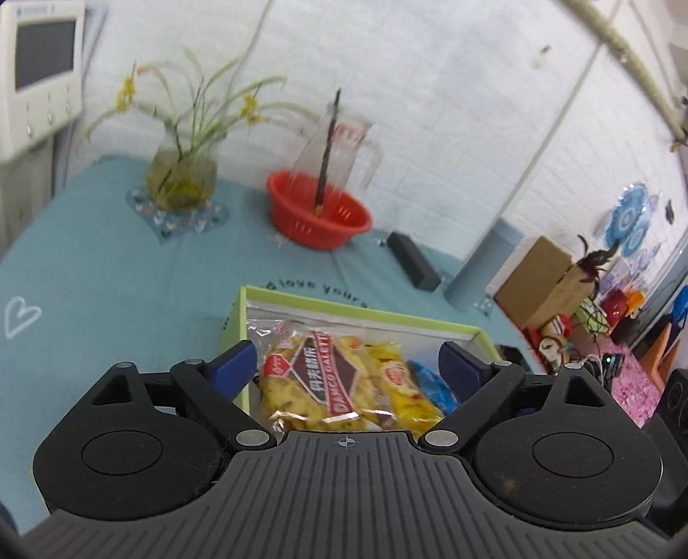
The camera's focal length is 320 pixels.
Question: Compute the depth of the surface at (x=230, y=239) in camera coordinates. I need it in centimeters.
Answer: Around 42.4 centimeters.

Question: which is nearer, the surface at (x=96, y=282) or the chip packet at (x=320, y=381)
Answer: The nearer one is the chip packet at (x=320, y=381).

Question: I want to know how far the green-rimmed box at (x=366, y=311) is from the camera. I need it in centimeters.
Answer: It's roughly 28.9 centimeters from the lens.

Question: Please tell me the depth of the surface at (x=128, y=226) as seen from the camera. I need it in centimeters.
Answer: Roughly 33.6 centimeters.

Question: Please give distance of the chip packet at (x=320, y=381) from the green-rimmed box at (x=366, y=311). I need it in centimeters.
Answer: It's about 9.5 centimeters.

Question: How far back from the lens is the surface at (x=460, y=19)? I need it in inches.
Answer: The depth is 17.1 inches.

